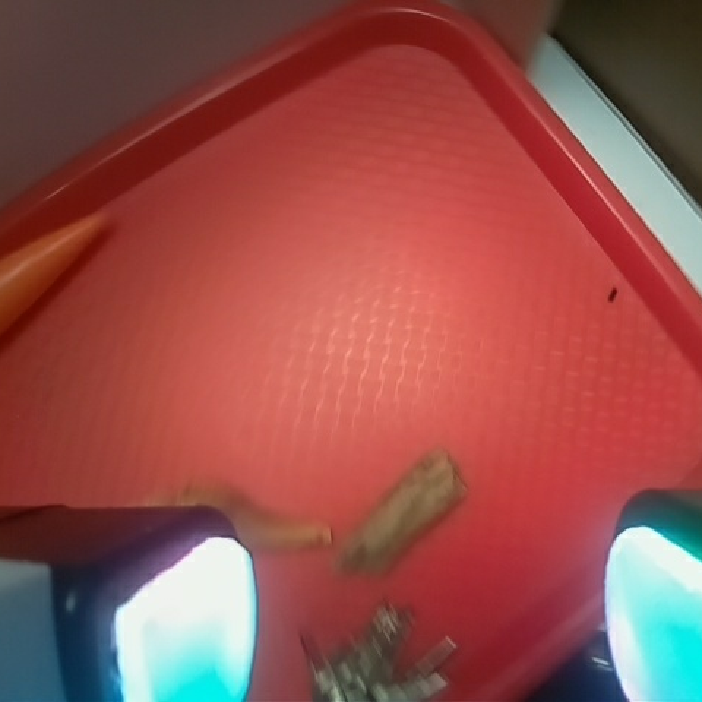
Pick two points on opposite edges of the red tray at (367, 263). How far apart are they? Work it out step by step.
Physical size ≈ 30.4 cm
Edges: (122, 132), (556, 663)
Size in pixels = √((556 - 122)² + (663 - 132)²) = 686 px
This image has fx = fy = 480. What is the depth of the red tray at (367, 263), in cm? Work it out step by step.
Depth = focal length × physical size / size in pixels = 480 × 30.4 / 686 = 21.3 cm
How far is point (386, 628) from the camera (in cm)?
20.0
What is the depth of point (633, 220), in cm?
22.5
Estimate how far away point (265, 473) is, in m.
0.210
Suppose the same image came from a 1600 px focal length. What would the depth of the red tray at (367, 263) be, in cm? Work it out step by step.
Depth = focal length × physical size / size in pixels = 1600 × 30.4 / 686 = 70.9 cm
